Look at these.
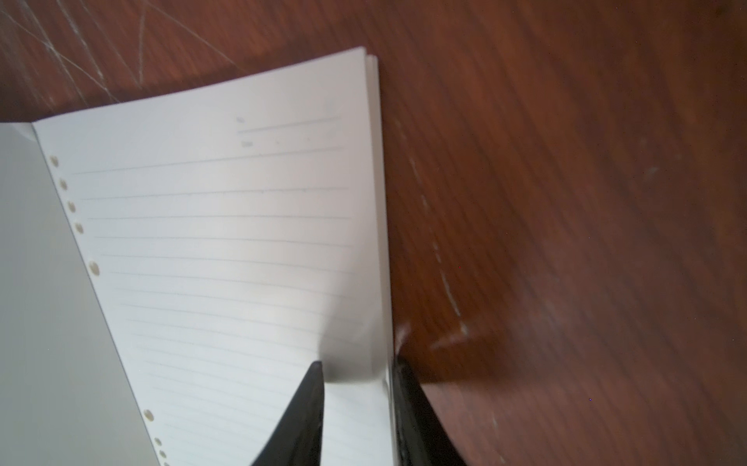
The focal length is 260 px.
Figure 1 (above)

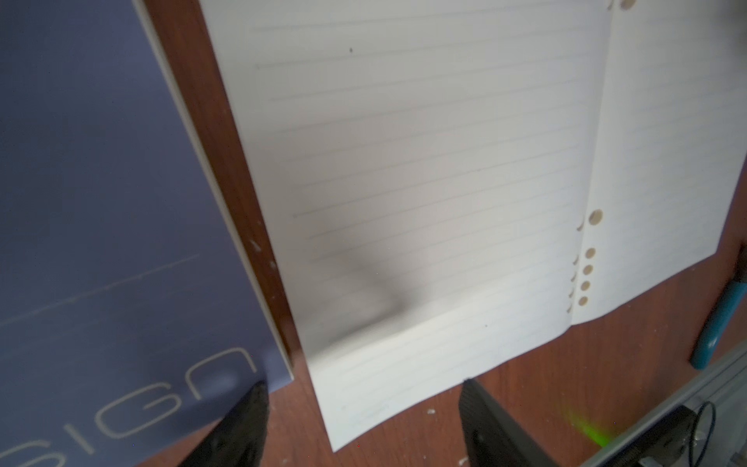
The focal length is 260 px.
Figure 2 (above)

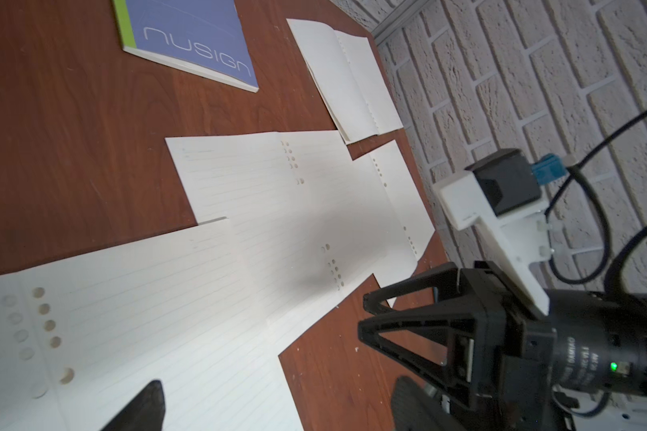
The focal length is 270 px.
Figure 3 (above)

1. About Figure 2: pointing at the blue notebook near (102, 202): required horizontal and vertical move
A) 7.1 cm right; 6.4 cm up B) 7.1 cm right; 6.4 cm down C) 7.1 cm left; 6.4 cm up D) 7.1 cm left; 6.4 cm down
C
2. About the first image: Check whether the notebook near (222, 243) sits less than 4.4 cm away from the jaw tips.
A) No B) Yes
A
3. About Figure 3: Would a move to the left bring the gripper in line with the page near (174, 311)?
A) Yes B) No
A
